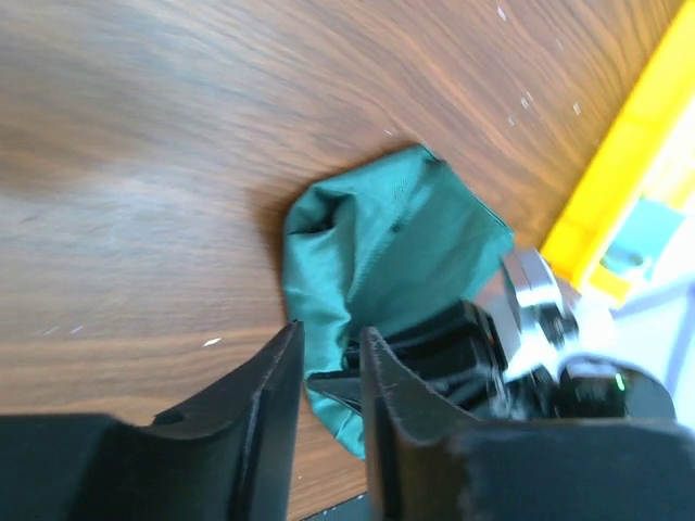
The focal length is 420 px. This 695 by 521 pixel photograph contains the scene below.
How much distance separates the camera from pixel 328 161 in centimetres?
24.6

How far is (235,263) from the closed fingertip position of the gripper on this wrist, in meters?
0.110

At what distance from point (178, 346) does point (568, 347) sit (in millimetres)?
230

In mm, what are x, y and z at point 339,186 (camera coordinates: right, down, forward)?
(-9, -46, 253)

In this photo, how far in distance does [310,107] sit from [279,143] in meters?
0.025

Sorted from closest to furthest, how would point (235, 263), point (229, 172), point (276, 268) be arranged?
1. point (229, 172)
2. point (235, 263)
3. point (276, 268)

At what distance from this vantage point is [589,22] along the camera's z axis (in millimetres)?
349

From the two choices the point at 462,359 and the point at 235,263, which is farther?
the point at 462,359

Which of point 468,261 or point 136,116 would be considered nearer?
point 136,116

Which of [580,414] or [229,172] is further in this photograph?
[580,414]

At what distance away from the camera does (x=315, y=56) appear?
0.695ft

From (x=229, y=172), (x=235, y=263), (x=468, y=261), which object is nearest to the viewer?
(x=229, y=172)

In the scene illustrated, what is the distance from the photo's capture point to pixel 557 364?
30.9cm

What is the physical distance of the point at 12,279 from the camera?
0.566 ft

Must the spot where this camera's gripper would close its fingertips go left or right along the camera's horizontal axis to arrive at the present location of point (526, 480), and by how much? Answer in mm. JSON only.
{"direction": "right", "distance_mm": 21}

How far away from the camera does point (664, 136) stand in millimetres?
429

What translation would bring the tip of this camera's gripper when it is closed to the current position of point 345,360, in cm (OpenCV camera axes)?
(0.2, 4.6, 15.9)

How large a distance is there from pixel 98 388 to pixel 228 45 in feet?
0.598

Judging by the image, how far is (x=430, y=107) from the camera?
27.8cm

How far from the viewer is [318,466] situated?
0.401m

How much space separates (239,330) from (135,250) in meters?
0.085

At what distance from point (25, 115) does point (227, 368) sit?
0.173m

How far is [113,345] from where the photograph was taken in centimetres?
21.4

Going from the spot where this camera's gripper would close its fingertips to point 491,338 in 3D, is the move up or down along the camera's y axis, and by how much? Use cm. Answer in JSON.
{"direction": "down", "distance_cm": 2.6}

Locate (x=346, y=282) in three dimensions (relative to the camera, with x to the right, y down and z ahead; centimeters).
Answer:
(-0.5, 1.2, 27.8)

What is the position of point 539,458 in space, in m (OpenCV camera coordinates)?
(0.014, 0.015, 0.032)

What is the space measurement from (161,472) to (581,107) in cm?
47.0
